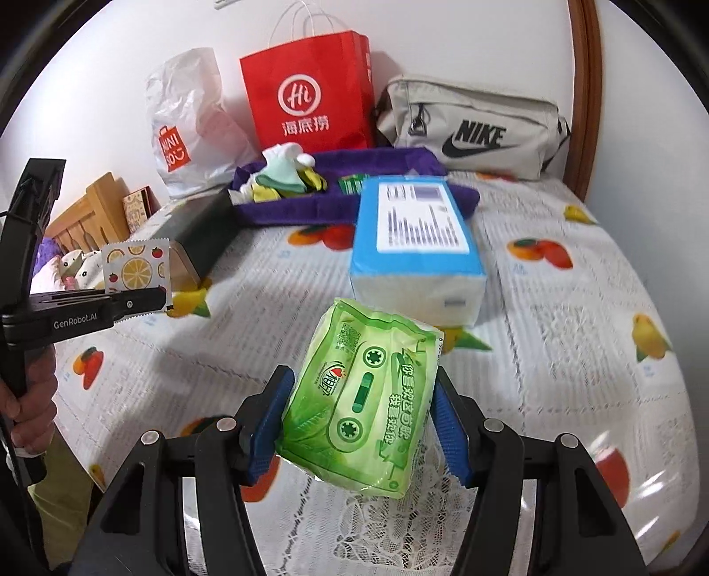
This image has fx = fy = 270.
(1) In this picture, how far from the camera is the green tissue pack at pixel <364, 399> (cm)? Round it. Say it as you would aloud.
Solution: nine centimetres
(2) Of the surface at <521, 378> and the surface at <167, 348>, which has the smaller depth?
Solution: the surface at <521, 378>
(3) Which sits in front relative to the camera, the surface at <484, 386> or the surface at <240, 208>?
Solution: the surface at <484, 386>
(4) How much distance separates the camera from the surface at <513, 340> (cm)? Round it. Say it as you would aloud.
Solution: eighteen centimetres
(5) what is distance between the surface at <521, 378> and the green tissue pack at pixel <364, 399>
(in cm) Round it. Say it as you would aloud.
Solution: thirteen centimetres
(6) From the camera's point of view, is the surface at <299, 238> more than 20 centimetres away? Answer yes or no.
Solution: yes
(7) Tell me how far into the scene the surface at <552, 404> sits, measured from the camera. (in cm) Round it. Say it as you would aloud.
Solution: fourteen centimetres
